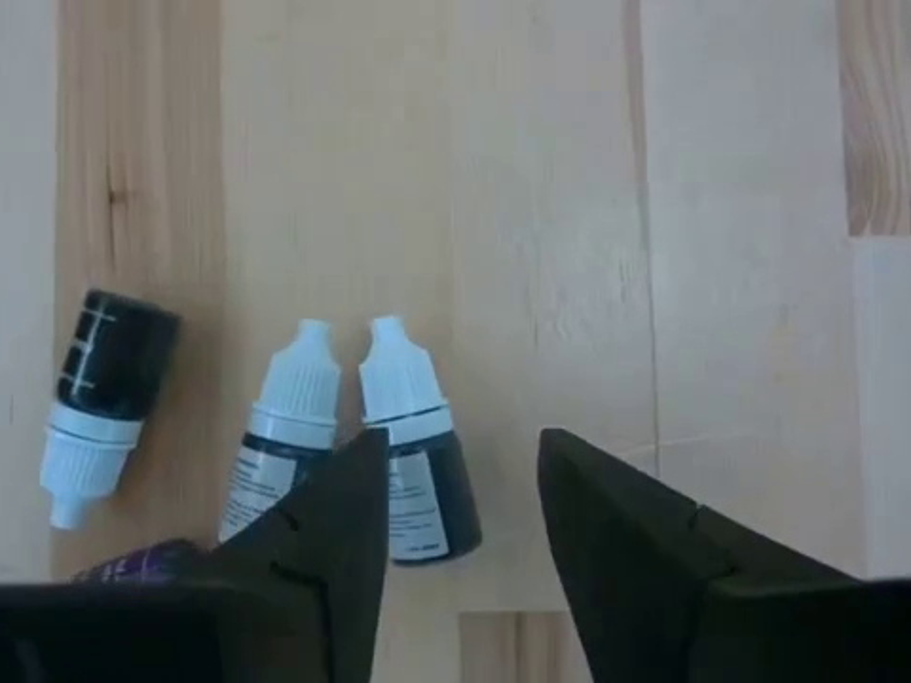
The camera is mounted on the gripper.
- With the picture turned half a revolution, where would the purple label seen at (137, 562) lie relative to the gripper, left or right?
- Right.
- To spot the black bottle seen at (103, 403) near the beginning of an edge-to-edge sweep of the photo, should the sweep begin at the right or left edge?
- Left.
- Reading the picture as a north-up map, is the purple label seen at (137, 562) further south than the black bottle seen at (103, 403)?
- Yes.
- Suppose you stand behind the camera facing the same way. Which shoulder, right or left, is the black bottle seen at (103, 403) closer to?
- Left.
